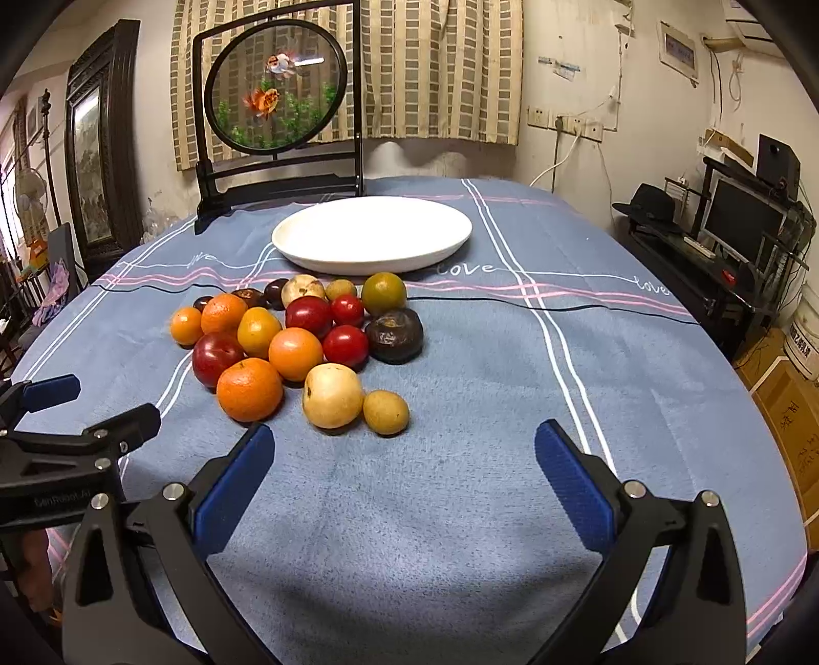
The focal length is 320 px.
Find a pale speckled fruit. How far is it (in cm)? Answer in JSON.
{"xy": [385, 409], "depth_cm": 17.2}
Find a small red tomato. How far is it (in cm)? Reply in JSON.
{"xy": [345, 345], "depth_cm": 21.2}
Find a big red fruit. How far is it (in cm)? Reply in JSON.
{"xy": [217, 352], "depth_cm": 19.3}
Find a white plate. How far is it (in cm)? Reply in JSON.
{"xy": [362, 236], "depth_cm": 41.6}
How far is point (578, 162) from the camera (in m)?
1.010
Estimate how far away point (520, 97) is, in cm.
79.4
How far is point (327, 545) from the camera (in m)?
0.123
